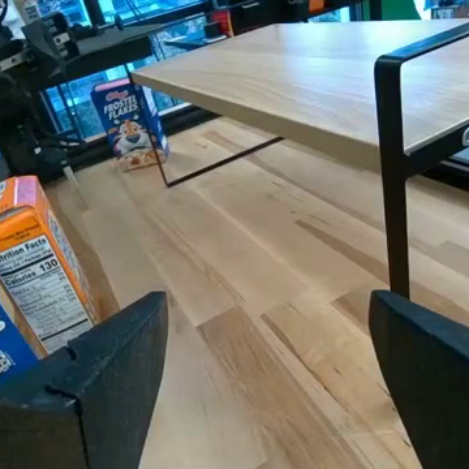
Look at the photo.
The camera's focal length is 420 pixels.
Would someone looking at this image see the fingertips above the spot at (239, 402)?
Yes.
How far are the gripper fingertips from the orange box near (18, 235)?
Looks like 20.4 cm.
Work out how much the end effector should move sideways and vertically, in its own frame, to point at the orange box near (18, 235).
You'd move 14.1 cm left and 3.4 cm down.
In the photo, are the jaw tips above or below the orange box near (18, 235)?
The jaw tips appear below the orange box near (18, 235) in the photo.
